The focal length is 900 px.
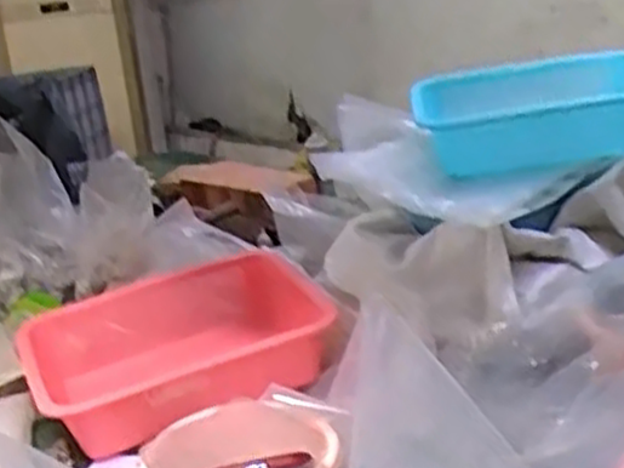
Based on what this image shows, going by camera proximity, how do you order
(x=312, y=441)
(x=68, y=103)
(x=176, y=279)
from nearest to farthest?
(x=312, y=441) → (x=176, y=279) → (x=68, y=103)

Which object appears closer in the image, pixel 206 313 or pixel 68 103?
pixel 206 313

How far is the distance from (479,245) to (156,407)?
1.162 ft

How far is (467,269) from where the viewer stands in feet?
3.010

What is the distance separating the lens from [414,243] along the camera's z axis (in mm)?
968

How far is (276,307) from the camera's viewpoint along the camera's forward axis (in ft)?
3.592

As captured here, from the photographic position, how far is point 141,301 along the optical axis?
1.043 meters

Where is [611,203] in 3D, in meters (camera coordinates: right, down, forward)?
(0.315, -0.032, 0.957)

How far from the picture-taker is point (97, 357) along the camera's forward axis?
1040mm

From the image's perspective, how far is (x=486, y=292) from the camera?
89.5 centimetres

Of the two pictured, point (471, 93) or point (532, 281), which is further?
point (471, 93)

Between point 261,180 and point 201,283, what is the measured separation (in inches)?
19.65

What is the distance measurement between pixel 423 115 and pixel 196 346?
1.255 feet

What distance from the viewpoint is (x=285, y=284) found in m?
1.076

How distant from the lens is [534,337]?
32.89 inches

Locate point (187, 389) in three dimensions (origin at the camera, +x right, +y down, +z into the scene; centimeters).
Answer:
(-12.0, 14.9, 86.2)

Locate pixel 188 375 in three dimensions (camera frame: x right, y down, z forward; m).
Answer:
(-0.117, 0.133, 0.848)

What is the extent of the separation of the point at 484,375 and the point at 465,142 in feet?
0.845

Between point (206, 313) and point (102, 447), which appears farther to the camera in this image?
point (206, 313)

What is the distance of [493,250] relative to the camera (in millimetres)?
897

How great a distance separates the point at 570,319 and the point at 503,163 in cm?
21.0

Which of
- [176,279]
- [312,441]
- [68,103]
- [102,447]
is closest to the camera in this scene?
[312,441]

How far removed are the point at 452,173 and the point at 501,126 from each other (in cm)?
7.3
